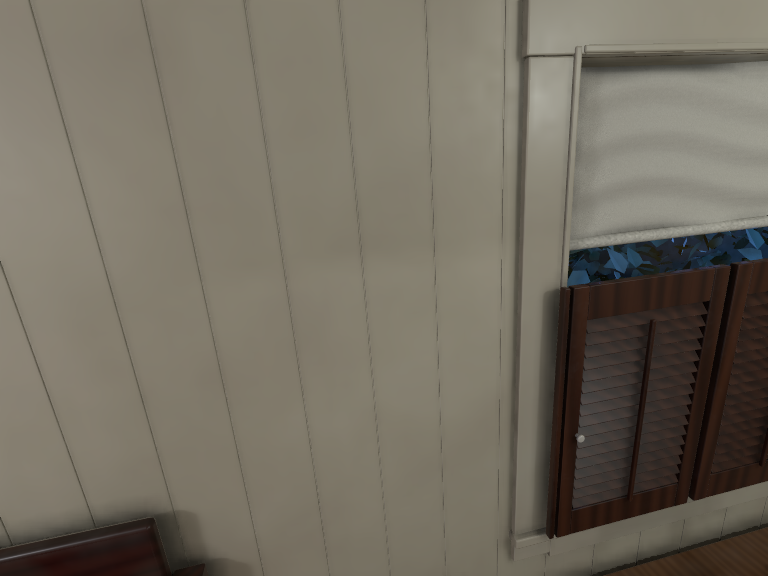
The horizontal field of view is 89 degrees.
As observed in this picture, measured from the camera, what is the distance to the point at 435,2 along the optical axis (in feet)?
2.088

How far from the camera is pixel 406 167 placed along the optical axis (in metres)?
0.697

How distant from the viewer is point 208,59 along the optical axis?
0.592m

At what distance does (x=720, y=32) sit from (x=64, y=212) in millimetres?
1197

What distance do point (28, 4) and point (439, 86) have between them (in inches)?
23.69

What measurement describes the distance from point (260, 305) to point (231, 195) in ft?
0.649

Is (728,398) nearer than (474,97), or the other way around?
(474,97)

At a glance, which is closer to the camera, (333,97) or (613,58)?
(333,97)

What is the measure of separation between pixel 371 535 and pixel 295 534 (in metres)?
0.175

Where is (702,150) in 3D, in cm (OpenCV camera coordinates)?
(69.0, -29.8, 84.1)

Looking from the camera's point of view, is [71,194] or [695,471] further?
[695,471]

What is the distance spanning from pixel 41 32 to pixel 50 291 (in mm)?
379

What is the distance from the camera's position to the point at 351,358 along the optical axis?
0.774 metres

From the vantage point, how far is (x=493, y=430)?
0.896 m

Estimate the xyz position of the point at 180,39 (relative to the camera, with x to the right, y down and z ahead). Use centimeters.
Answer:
(-30.3, -37.0, 57.9)

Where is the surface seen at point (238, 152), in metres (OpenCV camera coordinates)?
(-0.238, -0.221, 0.635)

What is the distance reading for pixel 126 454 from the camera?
0.730m

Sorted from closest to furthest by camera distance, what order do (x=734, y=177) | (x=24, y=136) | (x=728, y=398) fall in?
(x=24, y=136), (x=734, y=177), (x=728, y=398)

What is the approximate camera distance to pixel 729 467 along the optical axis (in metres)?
1.015

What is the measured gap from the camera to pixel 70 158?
0.589m

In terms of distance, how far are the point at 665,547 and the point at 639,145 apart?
1153 mm

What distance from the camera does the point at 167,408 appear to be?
2.371 ft

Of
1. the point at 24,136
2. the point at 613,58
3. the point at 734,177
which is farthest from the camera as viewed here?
the point at 734,177
